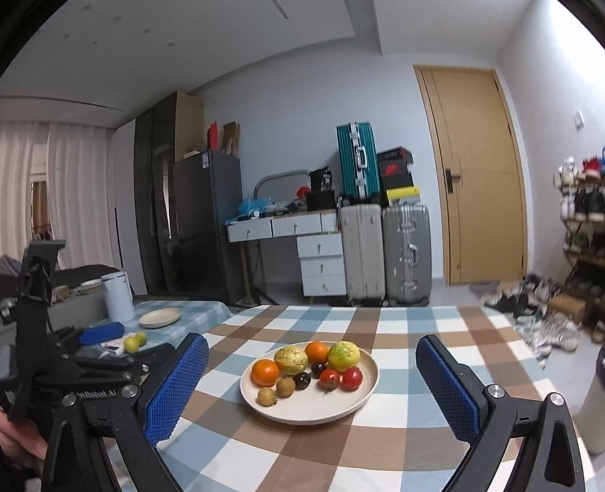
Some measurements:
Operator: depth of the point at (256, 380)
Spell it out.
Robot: thirty-two centimetres
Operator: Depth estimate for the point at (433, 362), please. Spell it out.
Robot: eight centimetres
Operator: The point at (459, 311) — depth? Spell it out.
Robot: fifty centimetres
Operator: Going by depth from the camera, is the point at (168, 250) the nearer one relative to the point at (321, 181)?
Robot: nope
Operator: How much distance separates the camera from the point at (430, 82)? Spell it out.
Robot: one hundred eighty-nine centimetres
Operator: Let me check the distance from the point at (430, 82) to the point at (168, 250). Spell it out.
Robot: three hundred twenty-four centimetres
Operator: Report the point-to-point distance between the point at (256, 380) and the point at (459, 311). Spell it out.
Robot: forty-eight centimetres
